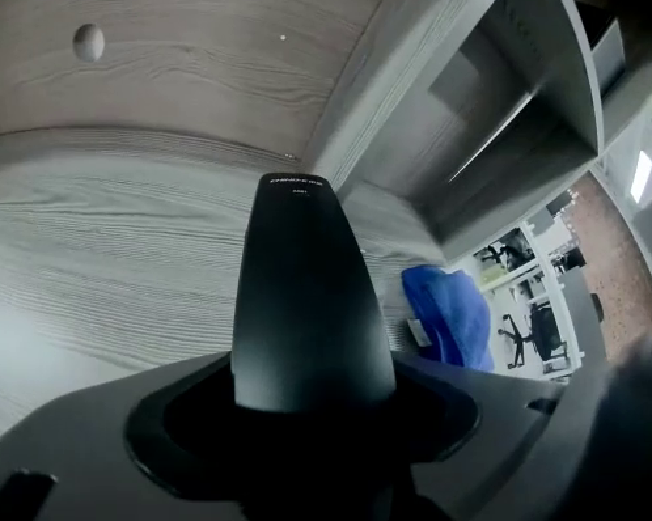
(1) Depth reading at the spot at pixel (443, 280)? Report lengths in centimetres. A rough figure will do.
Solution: 20 centimetres.
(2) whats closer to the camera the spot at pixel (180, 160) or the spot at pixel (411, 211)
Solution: The spot at pixel (180, 160).
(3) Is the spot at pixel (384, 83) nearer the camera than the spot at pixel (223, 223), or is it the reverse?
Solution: The spot at pixel (384, 83).
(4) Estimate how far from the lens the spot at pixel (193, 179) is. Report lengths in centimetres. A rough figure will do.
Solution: 16 centimetres.
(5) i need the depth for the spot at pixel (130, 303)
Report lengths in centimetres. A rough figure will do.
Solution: 9 centimetres.
